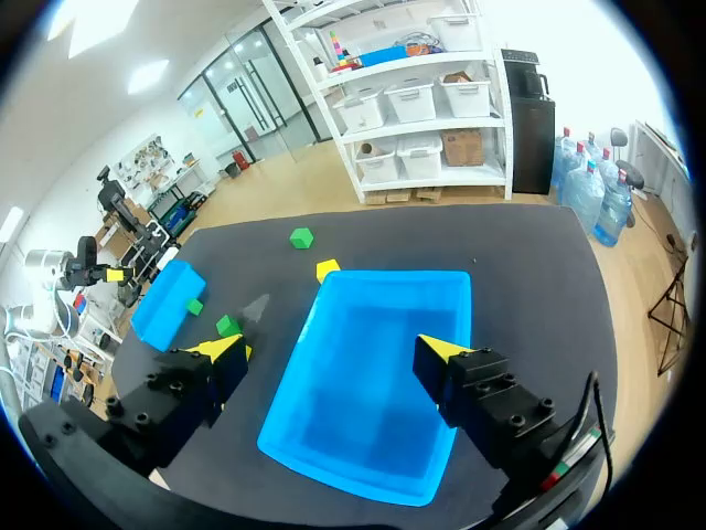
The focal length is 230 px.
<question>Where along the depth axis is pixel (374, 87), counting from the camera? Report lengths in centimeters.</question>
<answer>Depth: 135.7 centimeters.</answer>
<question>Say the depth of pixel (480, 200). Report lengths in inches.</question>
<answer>Approximately 51.5 inches.</answer>
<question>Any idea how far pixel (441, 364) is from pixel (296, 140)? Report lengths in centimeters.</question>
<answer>roughly 388.5 centimeters</answer>
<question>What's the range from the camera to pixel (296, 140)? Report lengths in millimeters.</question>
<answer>Pixel (296, 140) sits about 3379 millimeters away.</answer>
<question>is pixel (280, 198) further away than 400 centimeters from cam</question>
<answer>Nope</answer>
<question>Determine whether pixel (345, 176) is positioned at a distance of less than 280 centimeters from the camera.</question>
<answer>Yep</answer>
